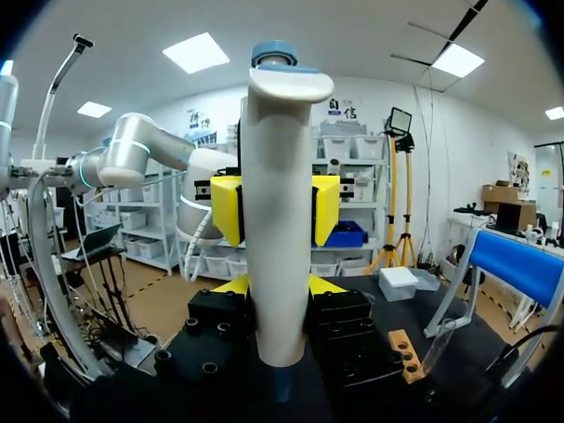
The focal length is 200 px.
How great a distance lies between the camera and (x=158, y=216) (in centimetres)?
273.9

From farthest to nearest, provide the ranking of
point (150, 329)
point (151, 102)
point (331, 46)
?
point (151, 102) > point (331, 46) > point (150, 329)

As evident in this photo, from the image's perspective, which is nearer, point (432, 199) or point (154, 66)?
point (154, 66)

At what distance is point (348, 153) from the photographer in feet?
5.849

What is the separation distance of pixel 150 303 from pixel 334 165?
7.313ft

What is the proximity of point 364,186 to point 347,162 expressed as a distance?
281mm

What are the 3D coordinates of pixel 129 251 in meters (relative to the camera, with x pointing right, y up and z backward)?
(-2.479, -0.681, -2.441)

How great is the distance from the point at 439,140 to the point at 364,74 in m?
1.407

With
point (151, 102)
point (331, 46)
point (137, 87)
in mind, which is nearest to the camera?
point (331, 46)

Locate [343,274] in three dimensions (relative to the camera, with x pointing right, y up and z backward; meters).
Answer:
(0.644, -0.669, -1.924)

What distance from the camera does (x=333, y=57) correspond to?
1.693 m

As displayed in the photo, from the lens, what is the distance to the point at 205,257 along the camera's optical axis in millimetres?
2064

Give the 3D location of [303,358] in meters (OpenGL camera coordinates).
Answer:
(0.046, -0.313, -0.330)

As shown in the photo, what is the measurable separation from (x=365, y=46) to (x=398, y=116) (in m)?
0.922

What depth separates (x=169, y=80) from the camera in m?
1.928

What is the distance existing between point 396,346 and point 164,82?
10.600ft

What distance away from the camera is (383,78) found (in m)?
1.968

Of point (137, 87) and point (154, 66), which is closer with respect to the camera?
point (154, 66)

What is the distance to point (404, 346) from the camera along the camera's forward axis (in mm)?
234

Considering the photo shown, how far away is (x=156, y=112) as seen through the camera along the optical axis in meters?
2.607

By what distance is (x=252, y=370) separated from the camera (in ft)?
0.966

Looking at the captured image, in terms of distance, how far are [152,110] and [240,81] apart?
5.841 feet
